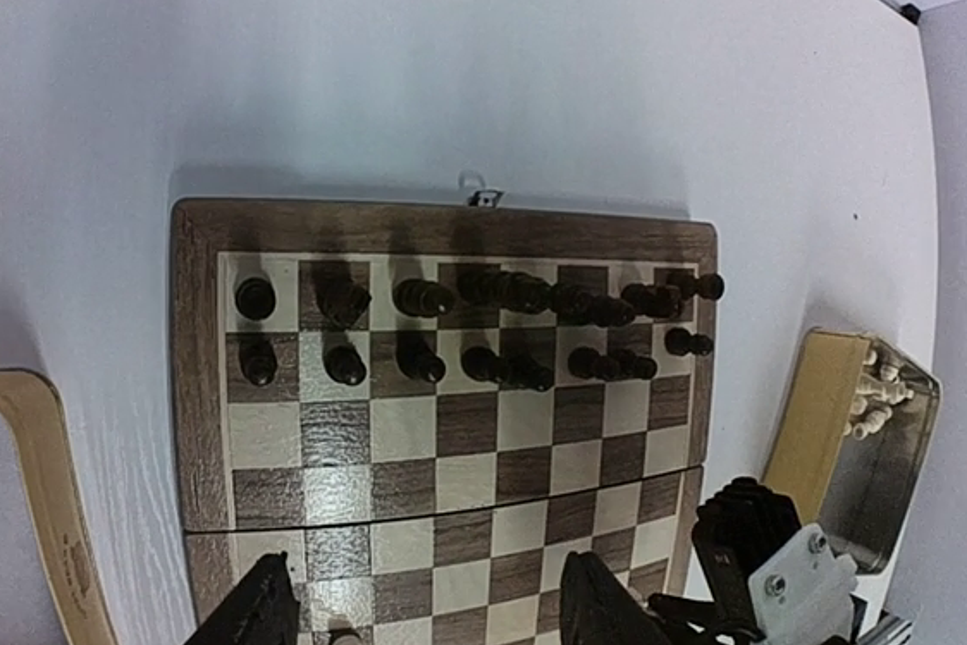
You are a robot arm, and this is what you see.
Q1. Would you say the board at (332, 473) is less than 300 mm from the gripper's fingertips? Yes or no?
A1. yes

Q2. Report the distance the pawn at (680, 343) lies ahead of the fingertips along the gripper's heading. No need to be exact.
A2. 19 cm

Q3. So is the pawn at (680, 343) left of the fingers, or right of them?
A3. right

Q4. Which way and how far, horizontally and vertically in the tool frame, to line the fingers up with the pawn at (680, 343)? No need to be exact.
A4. 13 cm right, 7 cm down

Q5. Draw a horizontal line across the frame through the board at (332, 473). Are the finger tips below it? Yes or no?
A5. yes

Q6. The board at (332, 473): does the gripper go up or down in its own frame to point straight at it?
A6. down

